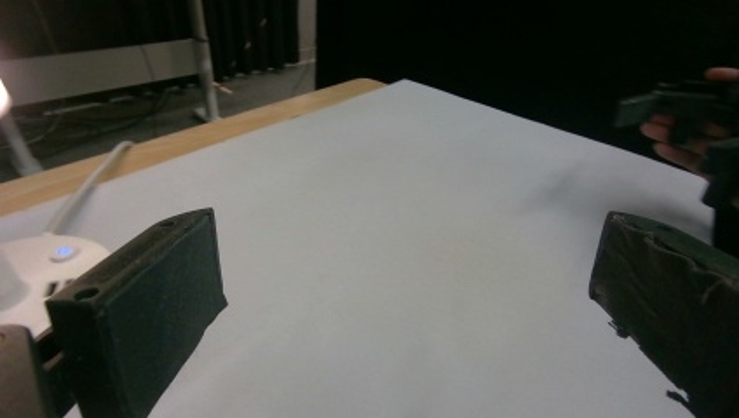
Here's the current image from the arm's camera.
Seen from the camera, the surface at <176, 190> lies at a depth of 0.375 metres.
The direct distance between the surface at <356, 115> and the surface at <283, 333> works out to 0.377 metres.
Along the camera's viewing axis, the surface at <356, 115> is 0.559 metres out.
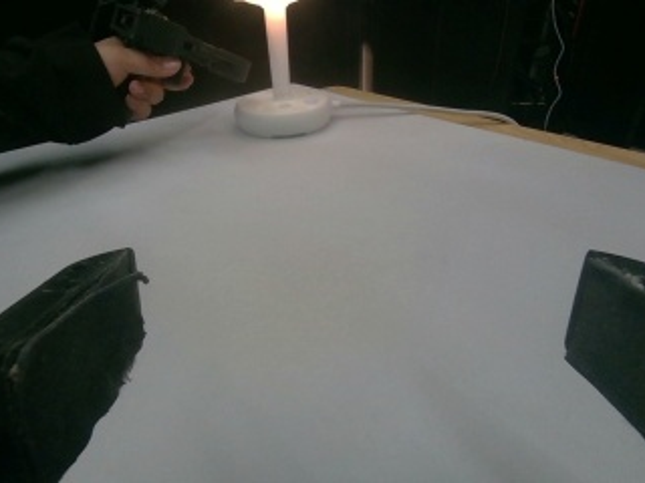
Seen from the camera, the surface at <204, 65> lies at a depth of 0.437 metres.
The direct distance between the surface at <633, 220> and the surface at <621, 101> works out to 1.579 metres.
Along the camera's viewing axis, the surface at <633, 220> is 0.322 metres out.
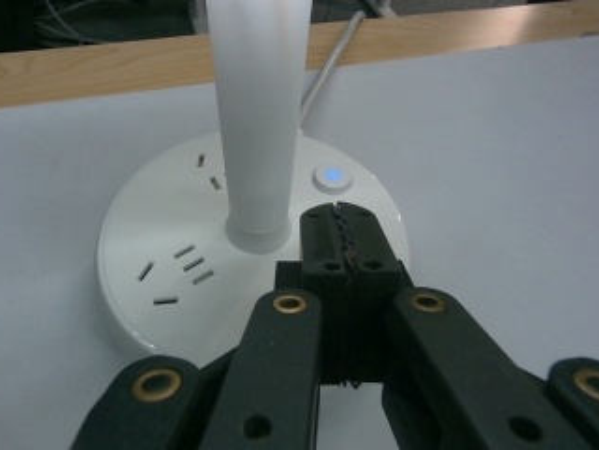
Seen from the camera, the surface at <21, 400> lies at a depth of 0.139 metres.
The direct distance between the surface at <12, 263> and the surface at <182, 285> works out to 0.091 metres.
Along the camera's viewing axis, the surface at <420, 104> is 0.261 metres out.
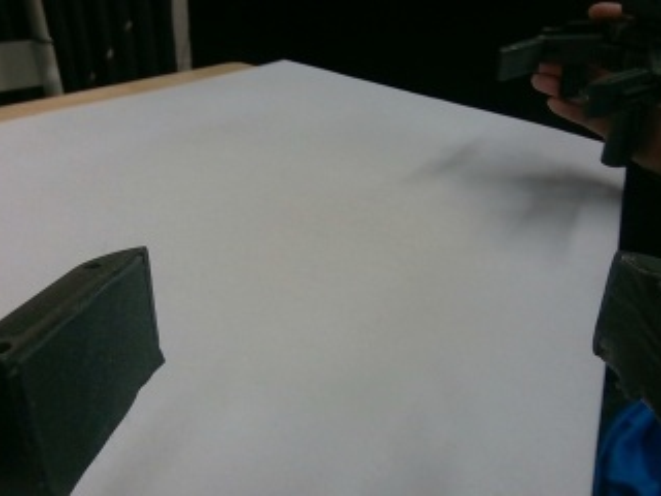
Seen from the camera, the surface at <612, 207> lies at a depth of 0.395 metres.
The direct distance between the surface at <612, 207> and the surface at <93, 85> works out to 2.222 metres.
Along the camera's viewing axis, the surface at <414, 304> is 0.259 metres out.
